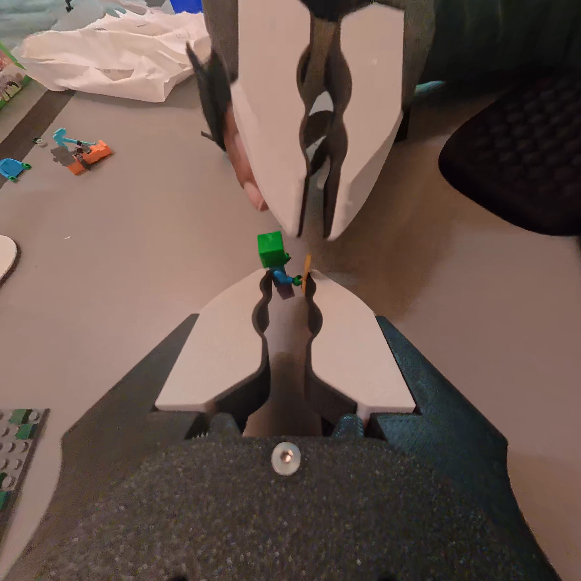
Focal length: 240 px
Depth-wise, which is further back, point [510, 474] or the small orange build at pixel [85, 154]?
the small orange build at pixel [85, 154]
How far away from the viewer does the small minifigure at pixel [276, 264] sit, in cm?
12.2 centimeters
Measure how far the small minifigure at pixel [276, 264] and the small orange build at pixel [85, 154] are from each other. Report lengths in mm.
263 millimeters
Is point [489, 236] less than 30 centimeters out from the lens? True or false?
true
